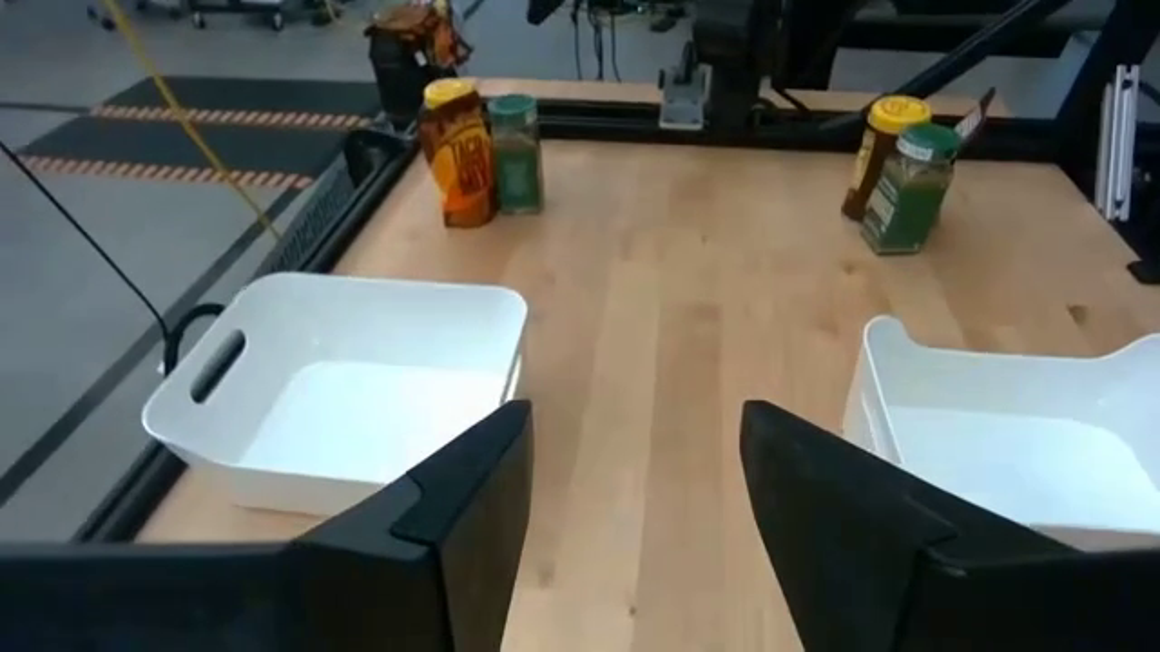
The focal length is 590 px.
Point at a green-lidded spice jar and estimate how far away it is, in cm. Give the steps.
Location: (908, 196)
Endpoints: (888, 253), (933, 124)
Apparent span = sqrt((933 - 888)^2 + (253 - 124)^2) = 137 px
Real span ≈ 11.0 cm
Distance = focal length * real span / apparent span = 590 * 11.0 / 137 = 47.4 cm
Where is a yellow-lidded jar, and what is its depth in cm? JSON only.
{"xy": [899, 111], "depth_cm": 49.8}
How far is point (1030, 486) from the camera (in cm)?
35.8
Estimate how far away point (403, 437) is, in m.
0.397
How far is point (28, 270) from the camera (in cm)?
205.6
